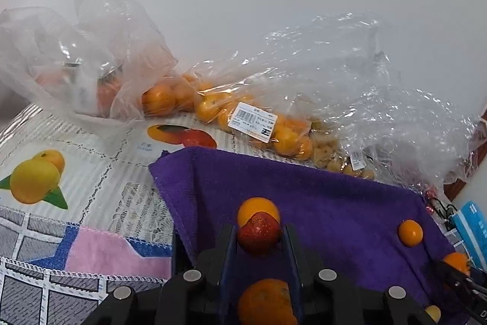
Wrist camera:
**Imagine sliding the orange at (265, 314) to where the purple cloth at (349, 219) is: how far left/right, up/down and forward/back does it go, by the camera's axes? Give it in inches. Use signs: + is right and down and forward. Format: JSON**
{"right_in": 3.9, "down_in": -1.0, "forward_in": 5.4}

**In terms of distance from the camera, is the small red apple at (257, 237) closer or farther than the purple cloth at (349, 219)? Format: JSON**
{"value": "closer"}

**In the photo, is the small red apple further right or further left than the purple cloth at (349, 219)? Format: JSON**
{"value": "left"}

**If the robot picked up the orange at (265, 314) and carried it over to the small red apple, would it move up or down in the image? Format: JSON**
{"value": "up"}

**Is a gripper opening of 0.46 inches wide enough to fit around the small red apple? Format: JSON**
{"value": false}

